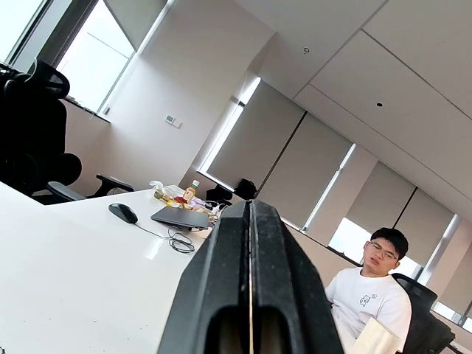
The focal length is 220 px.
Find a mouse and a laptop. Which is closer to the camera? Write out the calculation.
Mouse: at (122, 210), depth ≈ 74.6 cm
Laptop: at (175, 217), depth ≈ 99.7 cm
Compare the depths: 74.6 < 99.7
Answer: mouse
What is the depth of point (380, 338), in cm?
27.0
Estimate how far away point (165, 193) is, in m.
1.313
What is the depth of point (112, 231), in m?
0.621
